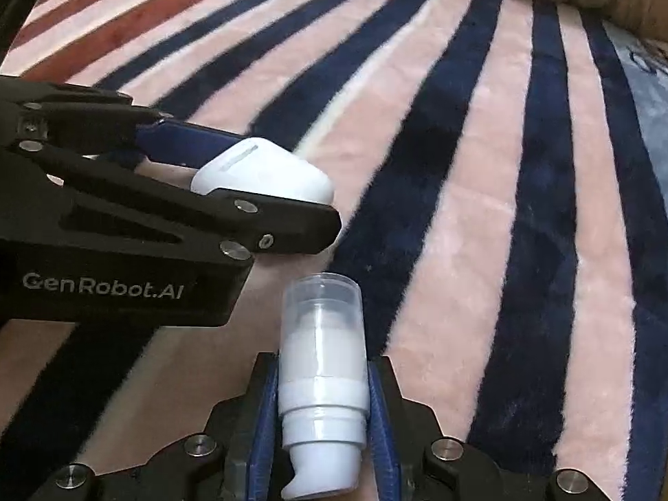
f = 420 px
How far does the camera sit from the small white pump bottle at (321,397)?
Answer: ~10.6 cm.
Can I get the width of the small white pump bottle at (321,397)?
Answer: ~2.5 cm.
